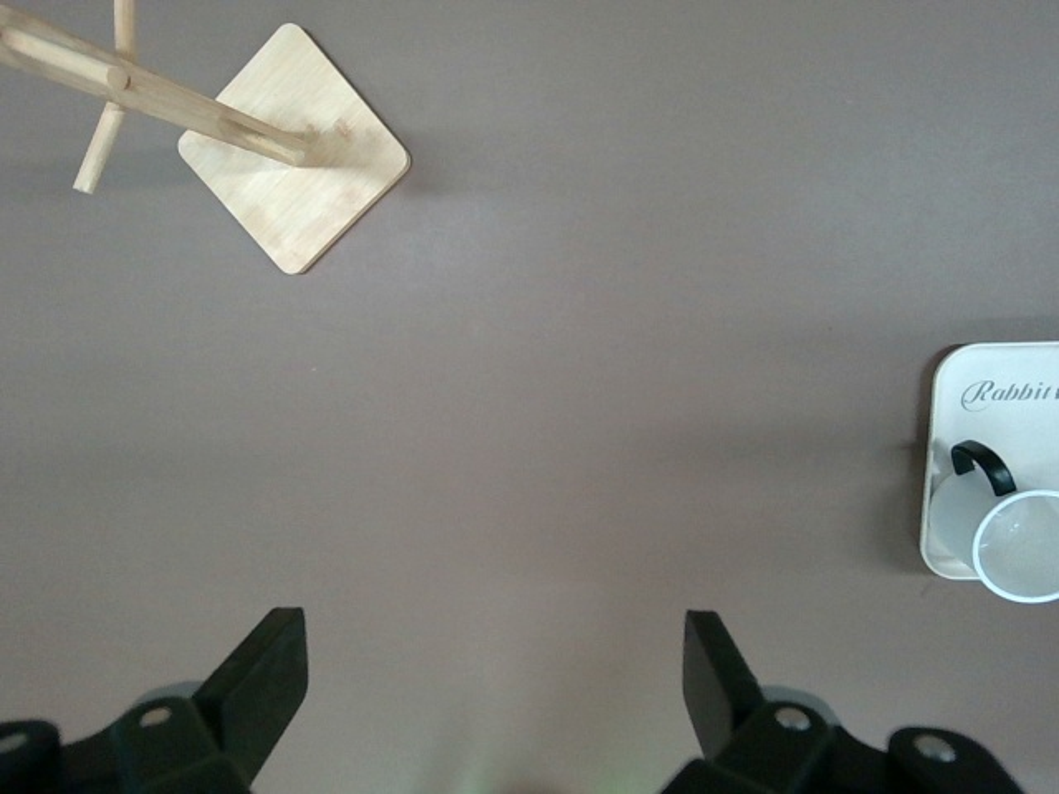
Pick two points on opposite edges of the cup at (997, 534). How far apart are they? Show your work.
Physical size ≈ 7.4 cm
Opposite edges: (974, 571), (1026, 490)
Apparent size = √((1026 - 974)² + (571 - 490)²) = 96 px
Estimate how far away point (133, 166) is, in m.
0.604
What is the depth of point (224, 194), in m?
0.592
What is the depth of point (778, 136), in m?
0.542
